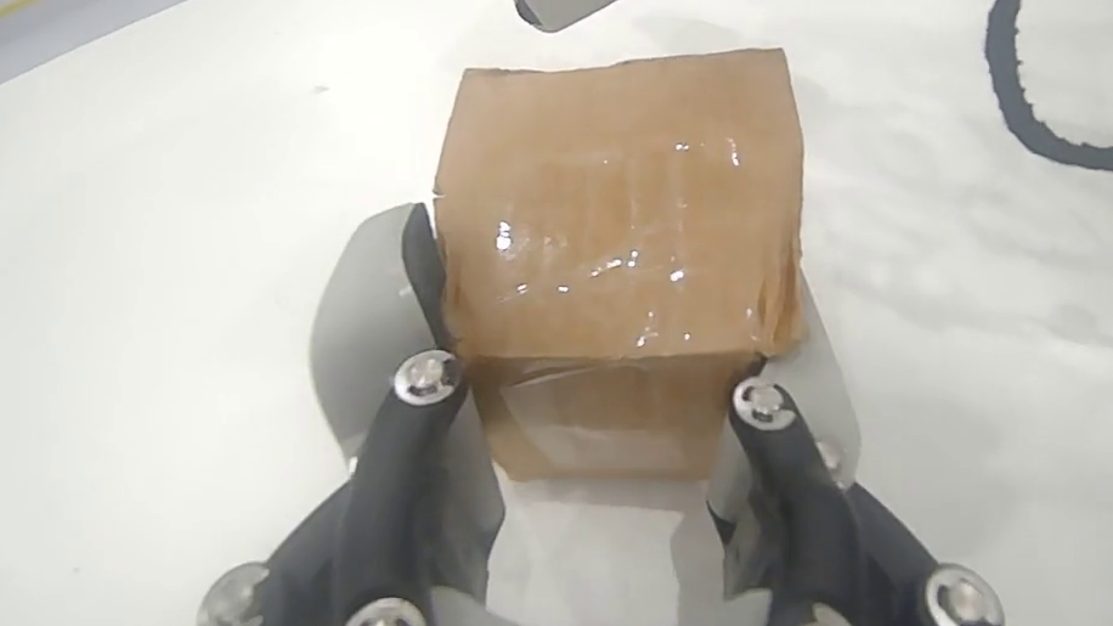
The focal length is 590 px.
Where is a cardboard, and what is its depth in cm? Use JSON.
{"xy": [615, 215], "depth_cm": 11.8}
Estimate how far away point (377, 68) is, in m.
0.31
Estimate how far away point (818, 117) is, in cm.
25.3
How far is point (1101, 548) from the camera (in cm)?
14.2
